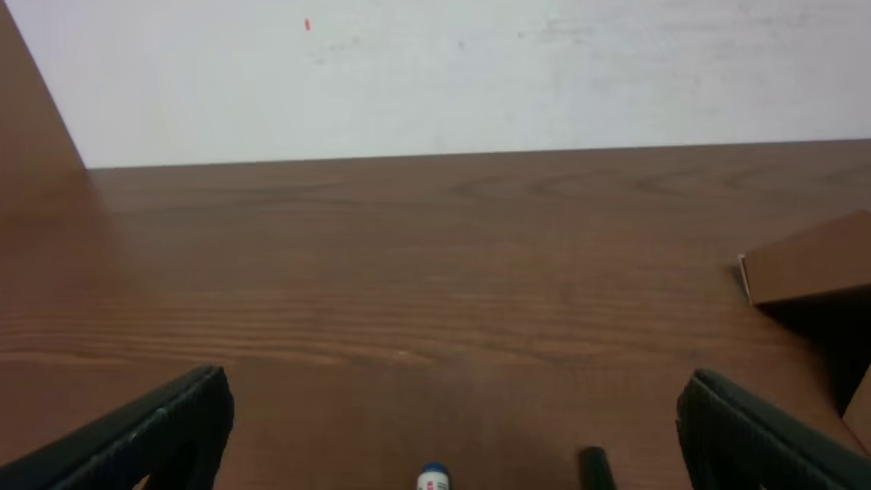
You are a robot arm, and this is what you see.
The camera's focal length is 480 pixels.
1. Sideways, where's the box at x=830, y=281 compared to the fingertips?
211 mm to the right
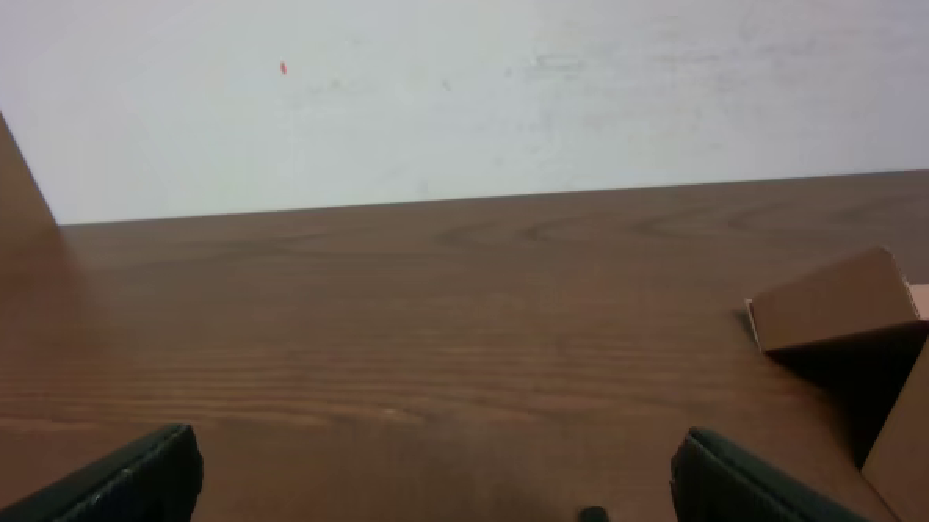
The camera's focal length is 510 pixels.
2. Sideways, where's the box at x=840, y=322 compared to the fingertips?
215 mm to the right
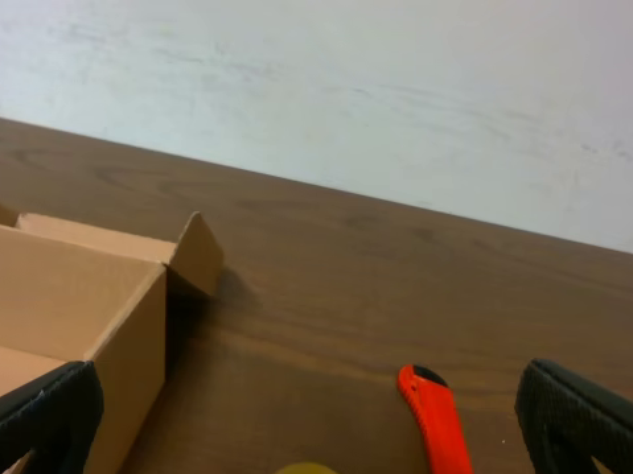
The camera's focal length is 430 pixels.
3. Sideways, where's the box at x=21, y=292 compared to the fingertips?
178 mm to the left
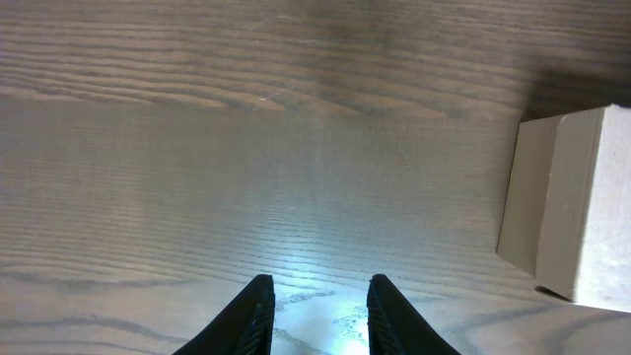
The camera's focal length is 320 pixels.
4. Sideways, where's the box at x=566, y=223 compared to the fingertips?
181 mm to the right
